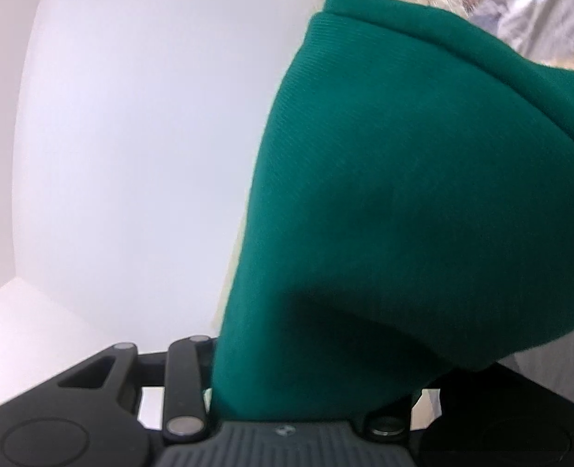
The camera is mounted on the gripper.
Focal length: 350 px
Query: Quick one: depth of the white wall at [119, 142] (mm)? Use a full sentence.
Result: The white wall at [119, 142] lies at roughly 1393mm from the camera.
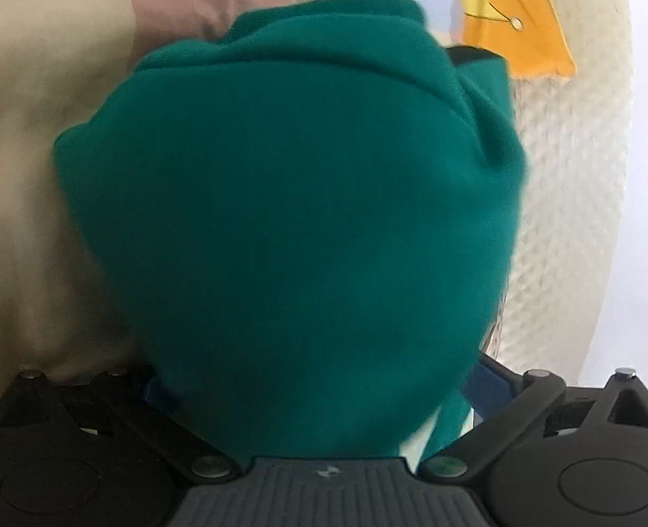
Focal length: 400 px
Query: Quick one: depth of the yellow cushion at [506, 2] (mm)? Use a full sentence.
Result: The yellow cushion at [506, 2] lies at roughly 697mm from the camera.
